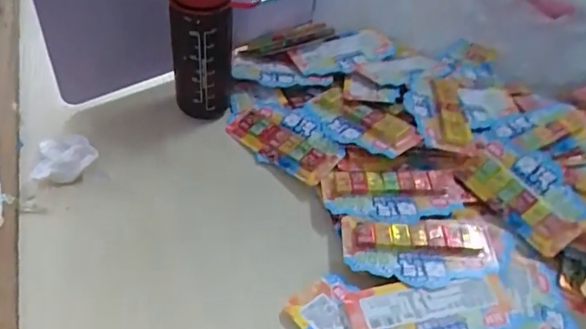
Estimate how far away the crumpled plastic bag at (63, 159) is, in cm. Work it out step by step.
Opposite edges: (38, 156), (98, 156)
True size ≈ 6.4 cm
Apparent size = 98 - 38 = 60 px
Focal length ≈ 500 px
Depth = focal length * true size / apparent size = 500 * 6.4 / 60 = 53.3 cm
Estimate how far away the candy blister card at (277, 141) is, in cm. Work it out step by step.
Opposite edges: (236, 114), (335, 166)
True size ≈ 12.8 cm
Apparent size = sqrt((335 - 236)^2 + (166 - 114)^2) = 112 px
Depth = focal length * true size / apparent size = 500 * 12.8 / 112 = 57.1 cm
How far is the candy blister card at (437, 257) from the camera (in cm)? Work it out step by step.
Opposite edges: (342, 251), (509, 255)
True size ≈ 15.9 cm
Apparent size = sqrt((509 - 342)^2 + (255 - 251)^2) = 167 px
Depth = focal length * true size / apparent size = 500 * 15.9 / 167 = 47.6 cm
